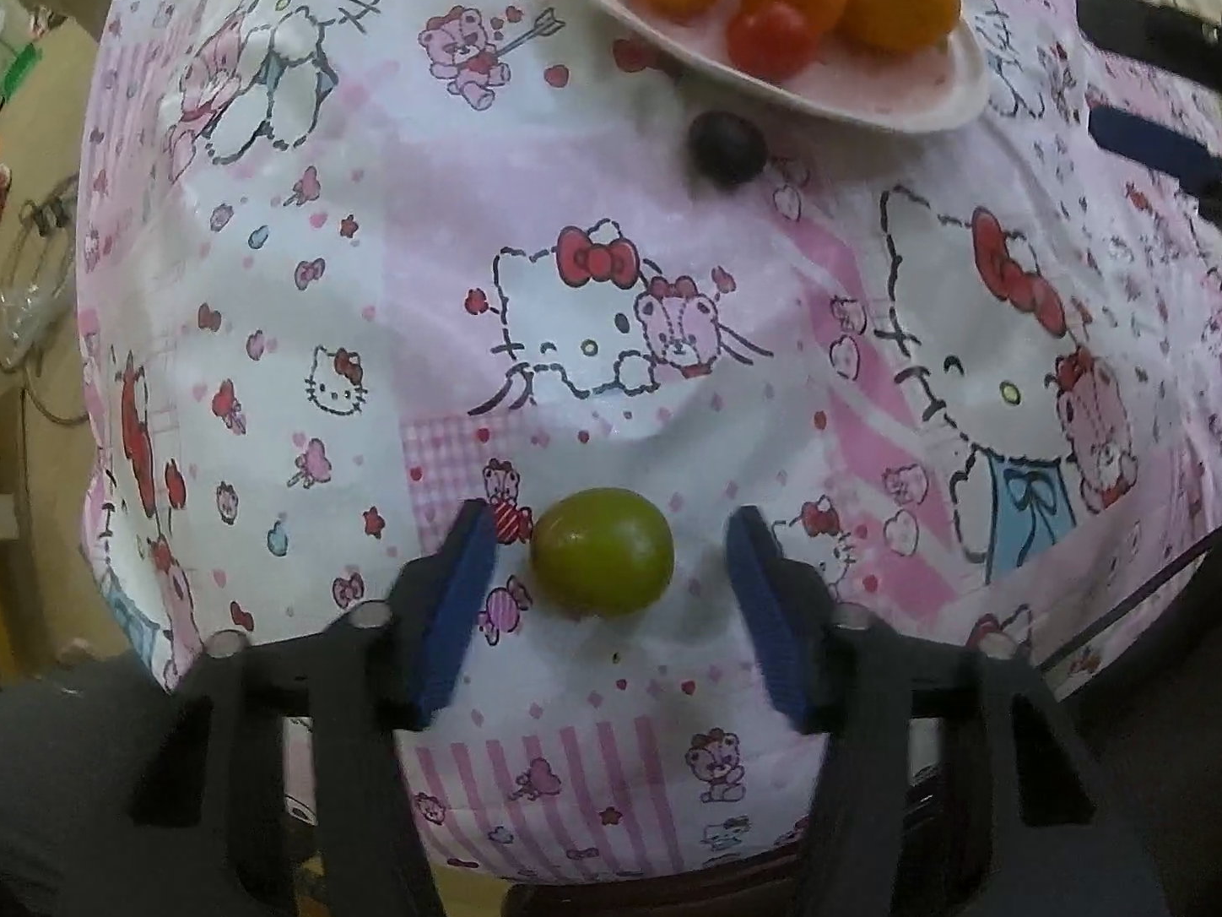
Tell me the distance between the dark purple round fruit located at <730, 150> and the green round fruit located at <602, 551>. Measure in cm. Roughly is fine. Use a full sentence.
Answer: Taking depth into account, the dark purple round fruit located at <730, 150> and the green round fruit located at <602, 551> are 12cm apart.
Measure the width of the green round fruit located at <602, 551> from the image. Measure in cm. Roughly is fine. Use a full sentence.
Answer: To grasp the green round fruit located at <602, 551>, the gripper must open about 3cm.
